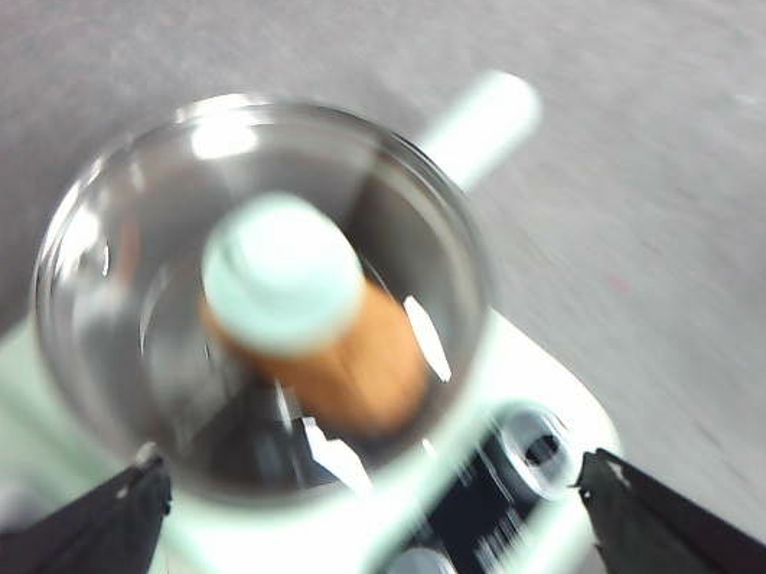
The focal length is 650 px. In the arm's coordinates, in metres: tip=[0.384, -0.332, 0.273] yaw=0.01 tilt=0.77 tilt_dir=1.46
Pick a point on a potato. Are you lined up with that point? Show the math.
Potato: at (345, 359)
Spot straight below the gripper: (336, 543)
Gap right in the picture ≈ -0.002 m
Gap up in the picture ≈ 0.054 m
Picture right, in the arm's axes = (cos(yaw), sin(yaw)) = (cos(0.01), sin(0.01)) = (1.000, 0.010)
Picture up, in the arm's axes = (-sin(yaw), cos(yaw)) = (-0.010, 1.000)
Move = gap right × picture right + gap up × picture up = -0.002 × (1.000, 0.010) + 0.054 × (-0.010, 1.000) = (-0.003, 0.054) m
New position = tip + move = (0.384, -0.332) + (-0.003, 0.054) = (0.381, -0.278) m
Length of the move = √((-0.003)² + 0.054²) = 0.054 m
Lined up (within 0.02 m)? 0.054 ≥ 0.02, so no
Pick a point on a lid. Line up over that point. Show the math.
Lid: at (258, 293)
Spot straight below the gripper: (336, 543)
Gap right in the picture ≈ -0.029 m
Gap up in the picture ≈ 0.060 m
Picture right, in the arm's axes = (cos(yaw), sin(yaw)) = (cos(0.01), sin(0.01)) = (1.000, 0.010)
Picture up, in the arm's axes = (-sin(yaw), cos(yaw)) = (-0.010, 1.000)
Move = gap right × picture right + gap up × picture up = -0.029 × (1.000, 0.010) + 0.060 × (-0.010, 1.000) = (-0.030, 0.060) m
New position = tip + move = (0.384, -0.332) + (-0.030, 0.060) = (0.354, -0.272) m
Length of the move = √((-0.030)² + 0.060²) = 0.067 m
Lined up before the move (within 0.02 m)? 0.067 ≥ 0.02, so no
